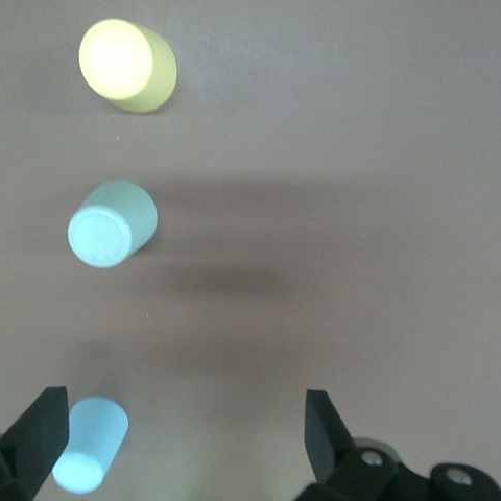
Question: the depth at the yellow cup at (127, 62)?
A. 48 millimetres
B. 89 millimetres
C. 165 millimetres
D. 304 millimetres
Answer: D. 304 millimetres

Question: Would you mind estimating how wide the yellow cup at (127, 62) is?
A. 89 millimetres
B. 43 millimetres
C. 62 millimetres
Answer: C. 62 millimetres

